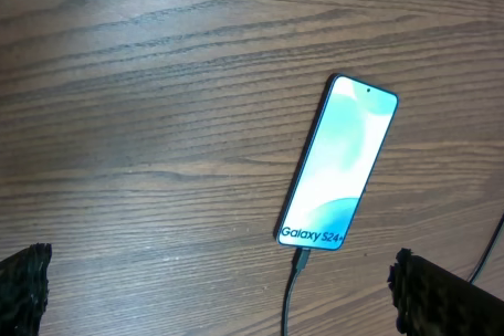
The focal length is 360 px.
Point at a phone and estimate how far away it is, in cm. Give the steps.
Location: (357, 105)
Opposite edges: (306, 247), (366, 84)
Apparent size = √((366 - 306)² + (247 - 84)²) = 174 px
Actual size ≈ 15.5 cm
Distance = focal length × actual size / apparent size = 360 × 15.5 / 174 = 32.1 cm
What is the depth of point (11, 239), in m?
0.249
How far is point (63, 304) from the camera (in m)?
0.276
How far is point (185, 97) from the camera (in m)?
0.263
